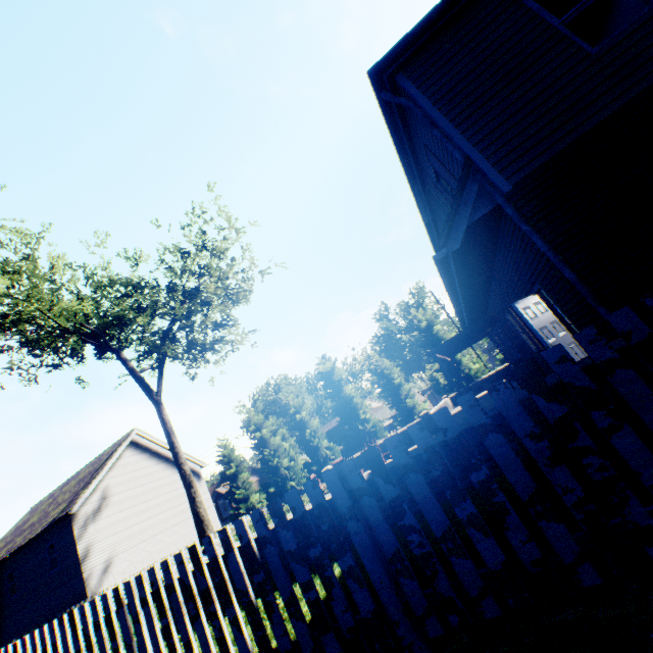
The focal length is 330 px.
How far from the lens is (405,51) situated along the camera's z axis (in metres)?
5.91

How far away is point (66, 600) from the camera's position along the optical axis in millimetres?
18875

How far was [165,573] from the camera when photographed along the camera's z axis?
3184 mm

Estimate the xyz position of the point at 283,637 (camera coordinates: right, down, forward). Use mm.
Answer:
(-347, 2489, 2615)

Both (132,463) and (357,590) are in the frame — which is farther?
(132,463)

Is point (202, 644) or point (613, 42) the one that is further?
point (613, 42)

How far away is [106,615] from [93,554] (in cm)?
2230

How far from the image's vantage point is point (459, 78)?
18.8 ft

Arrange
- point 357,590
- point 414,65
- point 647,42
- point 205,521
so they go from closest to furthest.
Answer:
1. point 357,590
2. point 647,42
3. point 414,65
4. point 205,521

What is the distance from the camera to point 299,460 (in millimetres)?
57938

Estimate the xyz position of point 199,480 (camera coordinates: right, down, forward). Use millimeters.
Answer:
(-10912, 13191, 28047)

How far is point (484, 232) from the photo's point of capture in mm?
6227

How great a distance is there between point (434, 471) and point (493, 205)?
4809 millimetres

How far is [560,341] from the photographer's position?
6793 millimetres

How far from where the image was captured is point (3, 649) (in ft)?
13.6

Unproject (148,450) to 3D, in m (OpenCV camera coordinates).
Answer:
(-14.13, 9.84, 25.91)

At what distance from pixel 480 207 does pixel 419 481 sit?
4.86m

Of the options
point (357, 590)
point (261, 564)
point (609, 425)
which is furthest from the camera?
point (261, 564)

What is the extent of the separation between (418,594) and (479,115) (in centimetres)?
660

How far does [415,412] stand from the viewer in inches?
1211

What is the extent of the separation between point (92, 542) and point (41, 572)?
4148 millimetres

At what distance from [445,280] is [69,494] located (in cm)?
2892

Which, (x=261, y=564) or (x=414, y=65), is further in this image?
(x=414, y=65)
